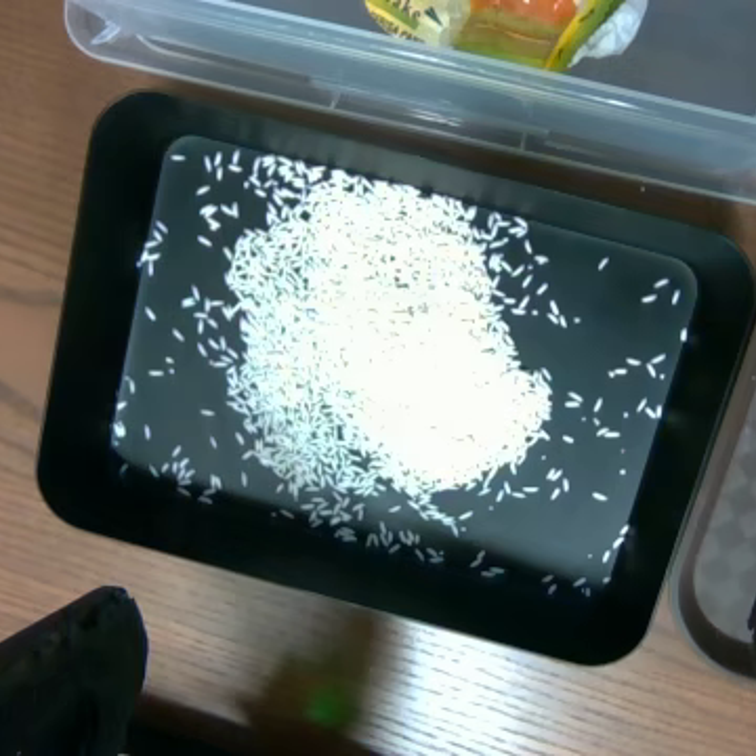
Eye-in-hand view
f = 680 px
1. Can you estimate how wide the black tray actually is? Use centimetres. Answer in JSON.
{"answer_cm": 19.8}
2. Longest visible extent of the black tray? Use centimetres. Answer in JSON.
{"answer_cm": 28.1}
3. From this vantage point, how far off is the black tray? Use centimetres. Answer in JSON.
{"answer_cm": 31.5}
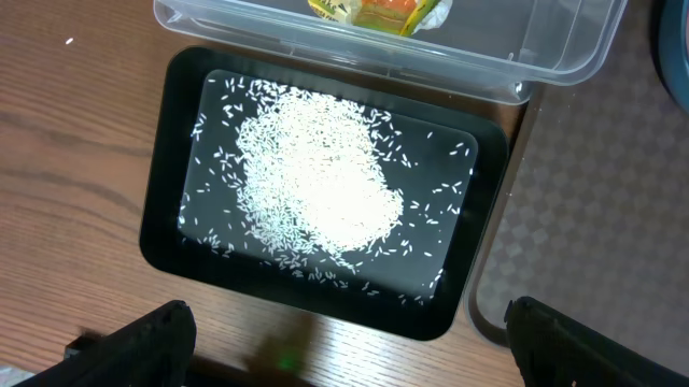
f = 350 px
4. From this vantage point, how far off is the black tray? Use centimetres. Answer in JSON.
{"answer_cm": 31.6}
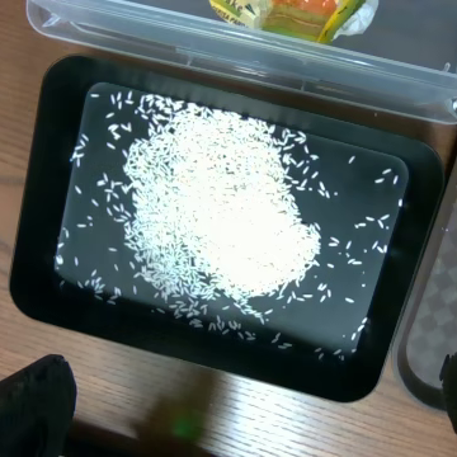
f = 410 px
5. From this vantage point, how far off is the black tray at (340, 378)? Use centimetres. Answer in JSON.
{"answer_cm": 31.2}
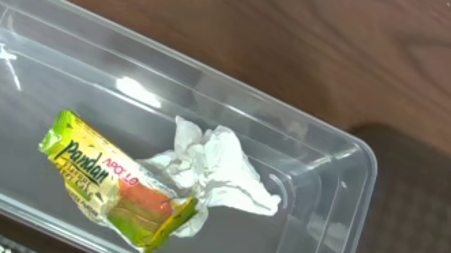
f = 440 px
6. From this vantage point, how far off is the tissue? Use centimetres. Answer in JSON.
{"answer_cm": 34.0}
